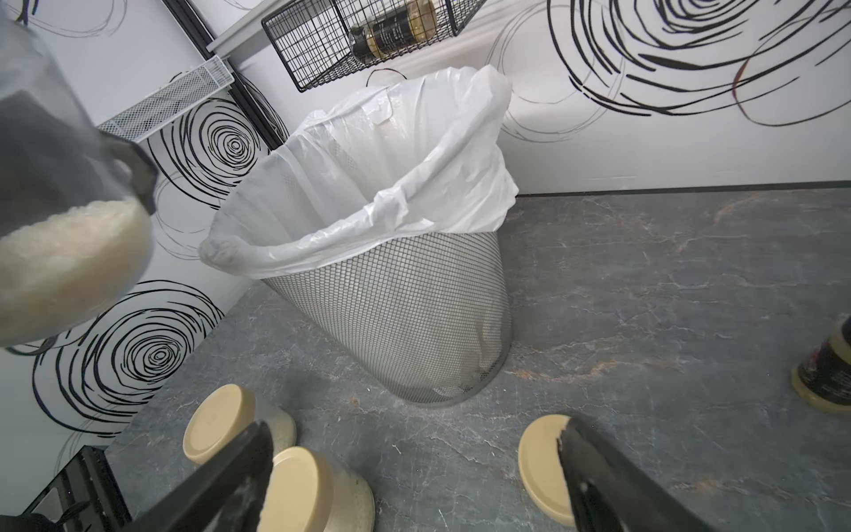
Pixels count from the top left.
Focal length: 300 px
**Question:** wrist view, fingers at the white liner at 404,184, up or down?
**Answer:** up

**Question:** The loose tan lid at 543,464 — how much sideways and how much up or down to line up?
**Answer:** 119 millimeters to the right, then 196 millimeters down

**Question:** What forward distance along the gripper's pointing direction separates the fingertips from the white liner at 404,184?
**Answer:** 109 millimeters

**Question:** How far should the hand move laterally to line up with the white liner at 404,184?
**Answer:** 9 millimeters to the left

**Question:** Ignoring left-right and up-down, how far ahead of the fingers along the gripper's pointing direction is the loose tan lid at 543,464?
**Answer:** 112 millimeters

